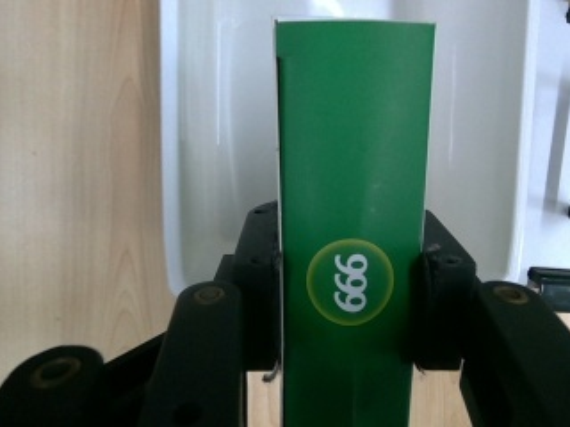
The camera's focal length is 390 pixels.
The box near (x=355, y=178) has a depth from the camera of 7.6 cm.
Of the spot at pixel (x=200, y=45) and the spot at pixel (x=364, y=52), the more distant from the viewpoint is the spot at pixel (x=200, y=45).
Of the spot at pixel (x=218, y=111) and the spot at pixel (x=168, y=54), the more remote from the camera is the spot at pixel (x=218, y=111).
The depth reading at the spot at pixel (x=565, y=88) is 29.5 cm.
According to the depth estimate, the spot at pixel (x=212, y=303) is 7.1 cm from the camera.
